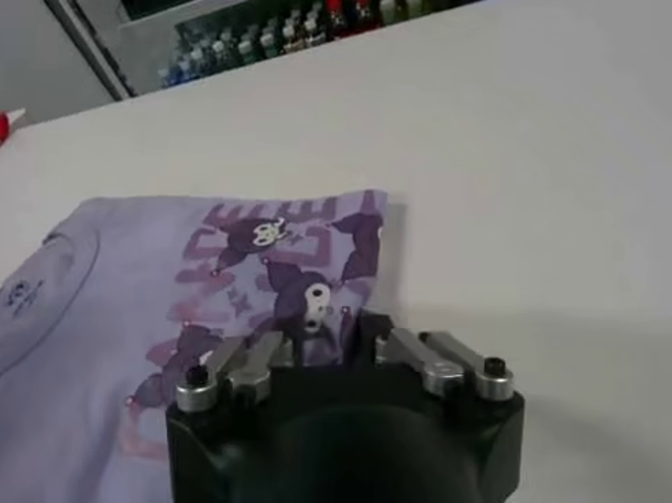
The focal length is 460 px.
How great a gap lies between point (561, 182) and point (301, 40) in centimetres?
119.5

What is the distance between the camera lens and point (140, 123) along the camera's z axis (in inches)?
20.47

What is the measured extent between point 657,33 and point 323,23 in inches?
43.52

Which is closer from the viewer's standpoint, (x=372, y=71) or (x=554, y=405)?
(x=554, y=405)

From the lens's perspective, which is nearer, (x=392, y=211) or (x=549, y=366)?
(x=549, y=366)

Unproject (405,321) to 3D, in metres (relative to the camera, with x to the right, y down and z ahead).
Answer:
(0.037, 0.037, 0.236)

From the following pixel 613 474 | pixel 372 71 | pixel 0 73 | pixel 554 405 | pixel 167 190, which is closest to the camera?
pixel 613 474

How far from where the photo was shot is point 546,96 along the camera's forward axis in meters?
0.35

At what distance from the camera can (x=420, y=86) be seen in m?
0.41

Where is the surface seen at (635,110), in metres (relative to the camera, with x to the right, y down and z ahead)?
(0.207, -0.098, 0.307)

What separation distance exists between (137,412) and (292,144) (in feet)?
0.81

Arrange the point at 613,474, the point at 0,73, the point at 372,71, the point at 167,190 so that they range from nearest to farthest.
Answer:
the point at 613,474
the point at 167,190
the point at 372,71
the point at 0,73

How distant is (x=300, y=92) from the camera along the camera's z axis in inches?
18.35

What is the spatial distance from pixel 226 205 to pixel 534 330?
0.23 meters

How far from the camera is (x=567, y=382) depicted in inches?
7.49

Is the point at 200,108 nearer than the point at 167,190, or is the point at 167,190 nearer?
the point at 167,190

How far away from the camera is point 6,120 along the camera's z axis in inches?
25.46

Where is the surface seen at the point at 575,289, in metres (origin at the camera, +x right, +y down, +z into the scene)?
(0.119, 0.019, 0.221)

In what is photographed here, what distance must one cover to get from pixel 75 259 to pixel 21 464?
158 mm

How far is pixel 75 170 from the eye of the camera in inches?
18.78

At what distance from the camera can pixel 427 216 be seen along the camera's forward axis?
288 mm

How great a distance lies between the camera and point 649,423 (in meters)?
0.17

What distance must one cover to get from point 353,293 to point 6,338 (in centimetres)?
24.6
